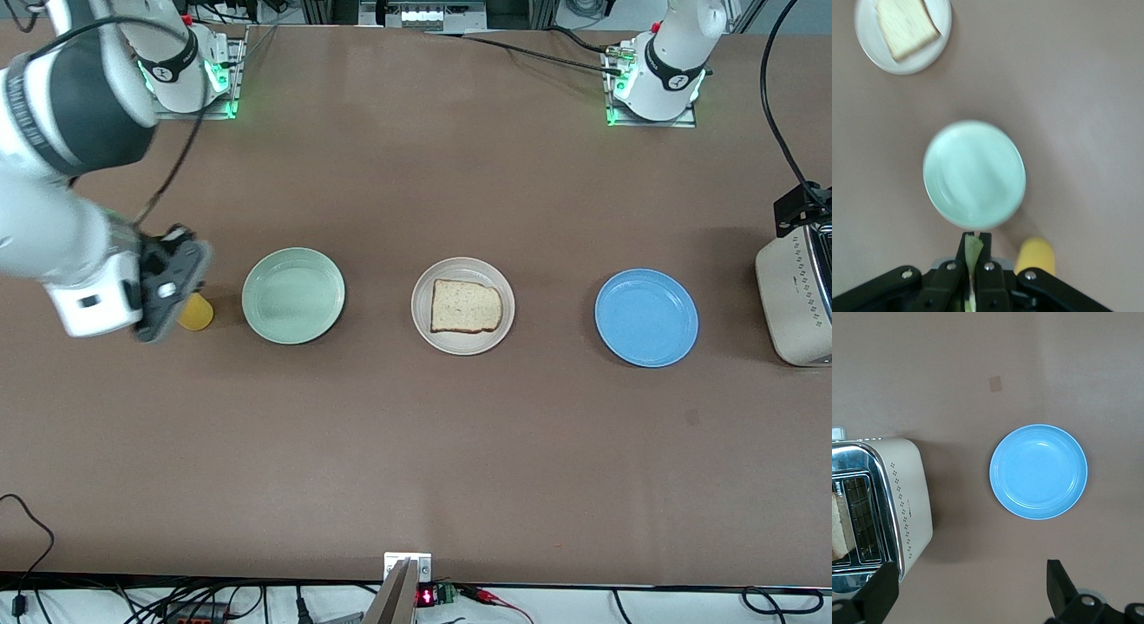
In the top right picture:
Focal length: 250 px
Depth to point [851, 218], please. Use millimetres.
Its depth is about 580 mm.
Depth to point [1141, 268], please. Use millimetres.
Its depth is about 435 mm.
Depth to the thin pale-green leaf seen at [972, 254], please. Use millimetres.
Its depth is about 131 mm.
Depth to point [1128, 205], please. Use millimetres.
Its depth is about 431 mm.
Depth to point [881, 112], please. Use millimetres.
Its depth is about 536 mm.
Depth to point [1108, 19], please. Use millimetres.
Its depth is about 412 mm.
